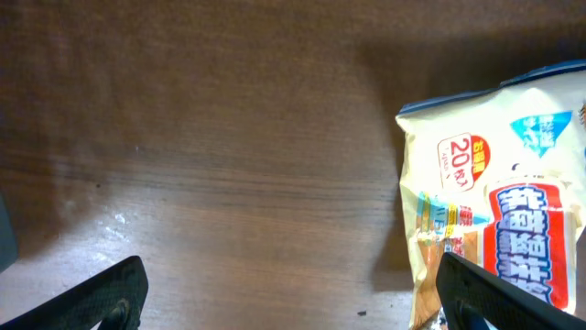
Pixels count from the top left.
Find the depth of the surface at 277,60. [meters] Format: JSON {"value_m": 0.197}
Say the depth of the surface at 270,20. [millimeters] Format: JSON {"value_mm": 188}
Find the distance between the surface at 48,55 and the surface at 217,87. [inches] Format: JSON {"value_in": 4.6}
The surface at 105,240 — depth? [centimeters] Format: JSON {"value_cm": 25.6}
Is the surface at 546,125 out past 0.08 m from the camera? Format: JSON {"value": true}
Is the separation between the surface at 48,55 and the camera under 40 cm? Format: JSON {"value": true}
